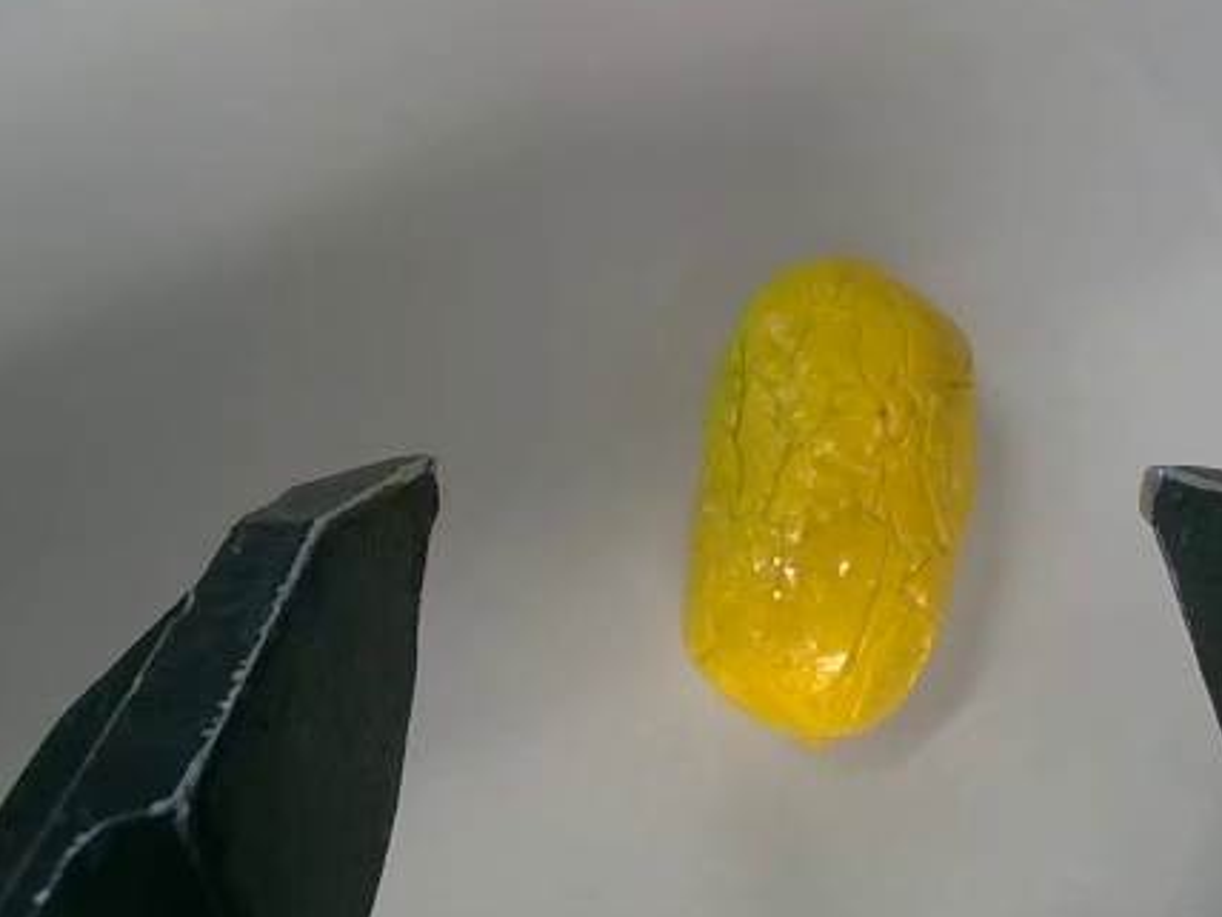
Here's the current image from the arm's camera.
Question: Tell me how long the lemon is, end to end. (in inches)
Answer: 3.1 in.

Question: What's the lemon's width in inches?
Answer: 1.7 in.

